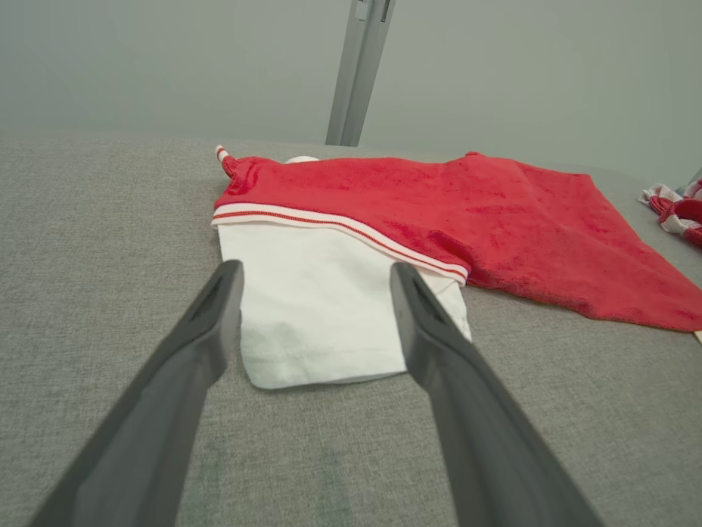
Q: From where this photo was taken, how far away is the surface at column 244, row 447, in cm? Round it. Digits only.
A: 15
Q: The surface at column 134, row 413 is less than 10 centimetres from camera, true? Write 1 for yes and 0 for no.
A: 1
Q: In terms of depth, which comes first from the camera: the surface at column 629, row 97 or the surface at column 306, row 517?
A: surface at column 306, row 517
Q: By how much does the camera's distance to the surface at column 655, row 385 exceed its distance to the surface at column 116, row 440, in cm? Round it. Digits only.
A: 18
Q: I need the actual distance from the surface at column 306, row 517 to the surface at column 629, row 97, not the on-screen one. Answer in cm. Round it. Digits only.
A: 108
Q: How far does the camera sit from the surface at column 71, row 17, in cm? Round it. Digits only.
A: 47
